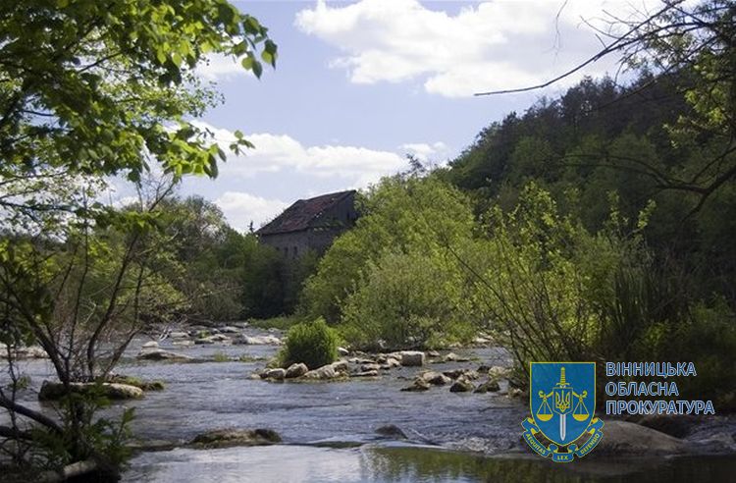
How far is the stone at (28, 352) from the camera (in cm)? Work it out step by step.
Opposite edges: (13, 353), (47, 353)
Actual span ≈ 35.6 cm
Span in the image = 47 − 13 = 34 px
Focal length ≈ 840 px
Distance from the camera = focal length × actual span ÷ span in the image = 840 × 35.6 ÷ 34 = 879.5 cm
